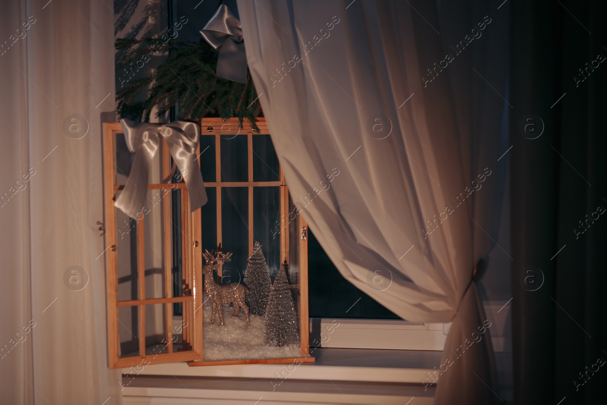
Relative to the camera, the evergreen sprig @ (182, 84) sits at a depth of 43.8 inches.
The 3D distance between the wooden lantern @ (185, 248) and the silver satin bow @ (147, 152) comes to 8.8 inches.
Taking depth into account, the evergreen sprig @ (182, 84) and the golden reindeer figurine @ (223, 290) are 17.4 inches apart.
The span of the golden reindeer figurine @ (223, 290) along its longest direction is 7.3 inches.
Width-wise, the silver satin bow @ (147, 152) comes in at 8.4 inches.
